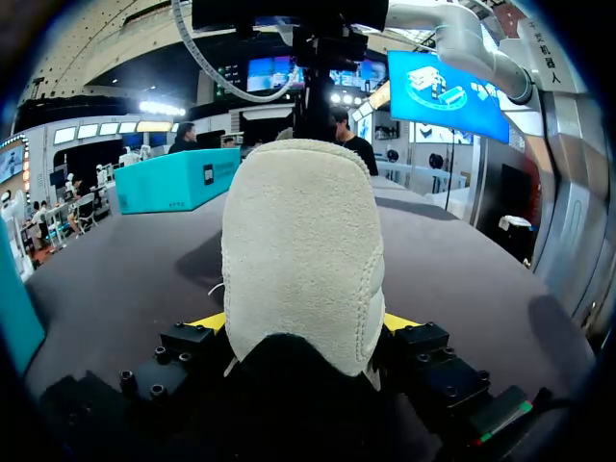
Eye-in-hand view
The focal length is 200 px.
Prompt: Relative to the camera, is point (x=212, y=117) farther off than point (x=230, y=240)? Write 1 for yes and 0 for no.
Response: 1

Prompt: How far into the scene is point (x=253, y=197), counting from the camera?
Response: 2.6 in

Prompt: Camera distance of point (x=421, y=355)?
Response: 2.4 in

